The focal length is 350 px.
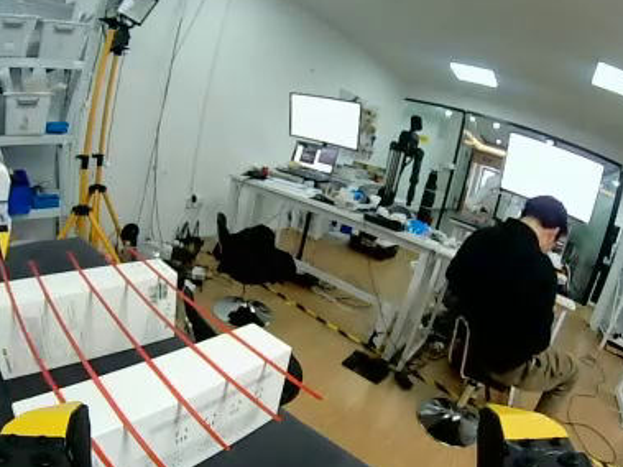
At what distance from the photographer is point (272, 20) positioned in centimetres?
302.1

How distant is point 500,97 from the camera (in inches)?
176.22

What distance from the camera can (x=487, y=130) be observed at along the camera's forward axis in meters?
5.108

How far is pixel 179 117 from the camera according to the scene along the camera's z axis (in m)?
2.633

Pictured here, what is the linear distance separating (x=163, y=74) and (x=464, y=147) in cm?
475.6

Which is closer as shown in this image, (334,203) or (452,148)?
(334,203)

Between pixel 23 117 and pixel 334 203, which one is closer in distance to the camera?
pixel 23 117

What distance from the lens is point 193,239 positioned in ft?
9.526

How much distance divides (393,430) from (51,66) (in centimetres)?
245.1

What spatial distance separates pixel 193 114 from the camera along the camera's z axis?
273.5cm

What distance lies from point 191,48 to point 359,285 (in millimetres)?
2524

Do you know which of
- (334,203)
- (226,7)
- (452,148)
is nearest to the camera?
(334,203)

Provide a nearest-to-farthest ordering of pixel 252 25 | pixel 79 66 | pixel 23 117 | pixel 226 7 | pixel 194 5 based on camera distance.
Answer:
pixel 23 117 < pixel 79 66 < pixel 194 5 < pixel 226 7 < pixel 252 25

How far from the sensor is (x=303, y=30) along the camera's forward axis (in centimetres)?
339.8

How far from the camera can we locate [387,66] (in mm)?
4945

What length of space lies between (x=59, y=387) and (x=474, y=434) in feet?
5.632

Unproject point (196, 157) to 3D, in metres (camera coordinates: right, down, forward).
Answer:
(-1.005, -0.690, 2.903)

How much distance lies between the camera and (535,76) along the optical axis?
3.158 metres

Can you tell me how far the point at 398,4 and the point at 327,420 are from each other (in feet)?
11.281

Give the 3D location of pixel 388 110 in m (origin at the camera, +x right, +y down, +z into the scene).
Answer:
(1.310, -2.059, 5.478)

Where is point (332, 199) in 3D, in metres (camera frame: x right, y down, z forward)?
(0.134, -0.211, 2.167)

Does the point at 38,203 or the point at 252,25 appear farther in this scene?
the point at 252,25

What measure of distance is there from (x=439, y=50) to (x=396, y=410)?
3.947 m
